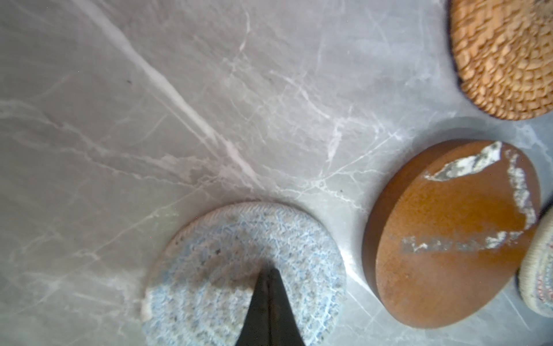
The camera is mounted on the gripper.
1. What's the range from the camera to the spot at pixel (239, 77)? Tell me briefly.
Around 81 mm.
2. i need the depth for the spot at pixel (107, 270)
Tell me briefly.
89 mm or so.
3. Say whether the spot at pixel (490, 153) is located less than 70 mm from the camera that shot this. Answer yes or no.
no
